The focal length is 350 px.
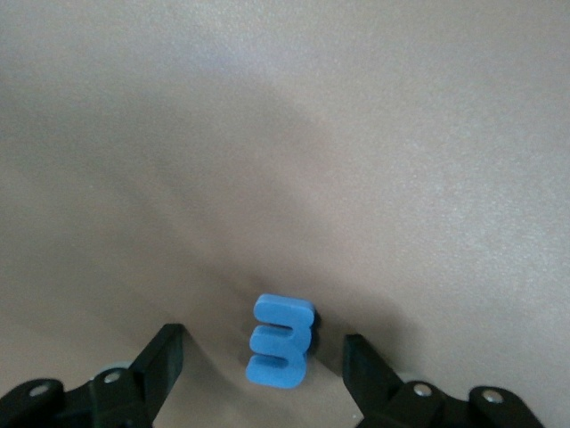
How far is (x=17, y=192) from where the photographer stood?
0.14 metres

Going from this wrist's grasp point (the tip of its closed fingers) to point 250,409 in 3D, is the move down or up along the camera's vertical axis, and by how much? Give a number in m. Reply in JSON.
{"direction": "down", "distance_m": 0.021}

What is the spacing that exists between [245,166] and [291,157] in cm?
1.8

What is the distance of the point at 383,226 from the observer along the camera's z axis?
0.13 meters

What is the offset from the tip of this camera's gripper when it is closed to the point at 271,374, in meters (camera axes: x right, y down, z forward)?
(0.004, -0.002, -0.032)

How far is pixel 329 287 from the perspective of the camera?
13.8 centimetres

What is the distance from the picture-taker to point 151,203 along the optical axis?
0.14 m

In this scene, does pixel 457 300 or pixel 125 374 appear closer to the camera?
pixel 125 374

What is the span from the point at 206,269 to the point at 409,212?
8.3 cm

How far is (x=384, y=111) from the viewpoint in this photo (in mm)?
125

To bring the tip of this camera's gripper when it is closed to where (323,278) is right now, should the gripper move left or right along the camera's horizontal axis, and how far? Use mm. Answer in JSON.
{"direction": "right", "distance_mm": 25}

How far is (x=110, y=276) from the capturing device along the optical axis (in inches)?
5.71

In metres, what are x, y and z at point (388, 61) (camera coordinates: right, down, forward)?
(0.036, -0.055, 0.122)

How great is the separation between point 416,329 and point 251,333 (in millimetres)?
67

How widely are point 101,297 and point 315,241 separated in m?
0.10

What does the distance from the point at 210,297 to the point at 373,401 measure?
74 mm

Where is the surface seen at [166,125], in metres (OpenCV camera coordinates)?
(-0.047, -0.036, 0.133)

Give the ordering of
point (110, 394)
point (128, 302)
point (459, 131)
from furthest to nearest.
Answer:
point (128, 302) > point (459, 131) > point (110, 394)

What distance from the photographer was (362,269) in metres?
0.14

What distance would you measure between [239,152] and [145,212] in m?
0.05

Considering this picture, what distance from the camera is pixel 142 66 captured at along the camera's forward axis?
0.13 m

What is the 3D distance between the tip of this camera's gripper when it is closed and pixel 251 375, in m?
0.03

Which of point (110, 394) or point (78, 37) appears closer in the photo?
point (110, 394)

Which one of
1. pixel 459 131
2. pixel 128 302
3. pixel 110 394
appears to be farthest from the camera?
pixel 128 302

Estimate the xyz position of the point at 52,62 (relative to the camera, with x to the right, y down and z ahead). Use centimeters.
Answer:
(-9.1, -6.0, 13.3)

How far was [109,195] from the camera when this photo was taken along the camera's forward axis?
0.14m

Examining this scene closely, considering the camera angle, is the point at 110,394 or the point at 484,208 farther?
the point at 484,208
